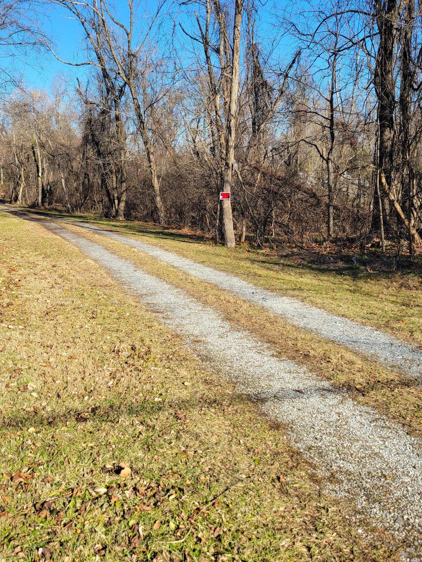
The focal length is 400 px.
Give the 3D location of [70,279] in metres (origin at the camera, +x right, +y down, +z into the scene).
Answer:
(-3.04, -0.03, 8.57)

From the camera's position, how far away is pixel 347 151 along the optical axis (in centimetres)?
1631

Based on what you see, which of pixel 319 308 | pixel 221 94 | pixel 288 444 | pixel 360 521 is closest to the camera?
pixel 360 521

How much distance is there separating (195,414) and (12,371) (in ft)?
7.10

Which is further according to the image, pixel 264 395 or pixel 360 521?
pixel 264 395

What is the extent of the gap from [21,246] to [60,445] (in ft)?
35.5

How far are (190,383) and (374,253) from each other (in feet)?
29.2

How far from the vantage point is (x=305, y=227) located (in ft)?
49.9

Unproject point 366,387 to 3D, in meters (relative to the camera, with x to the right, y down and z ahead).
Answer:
(1.58, 1.08, 4.17)

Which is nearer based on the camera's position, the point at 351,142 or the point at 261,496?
the point at 261,496

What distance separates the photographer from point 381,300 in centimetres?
753

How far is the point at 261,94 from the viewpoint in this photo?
53.5 feet

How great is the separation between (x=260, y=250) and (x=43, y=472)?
39.1 feet

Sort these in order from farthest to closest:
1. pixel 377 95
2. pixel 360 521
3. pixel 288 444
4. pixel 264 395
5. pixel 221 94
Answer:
pixel 221 94 → pixel 377 95 → pixel 264 395 → pixel 288 444 → pixel 360 521

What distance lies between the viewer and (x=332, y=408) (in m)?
3.77

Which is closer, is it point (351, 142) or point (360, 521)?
point (360, 521)

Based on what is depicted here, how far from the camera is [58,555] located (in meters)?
2.21

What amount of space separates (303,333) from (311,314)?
973mm

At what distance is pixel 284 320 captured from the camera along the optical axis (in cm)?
634

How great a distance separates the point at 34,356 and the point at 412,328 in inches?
204

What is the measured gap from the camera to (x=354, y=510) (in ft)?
8.49

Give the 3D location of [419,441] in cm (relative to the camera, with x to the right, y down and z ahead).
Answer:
(165, 128, 330)

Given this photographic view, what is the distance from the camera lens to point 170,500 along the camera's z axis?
2.63 m
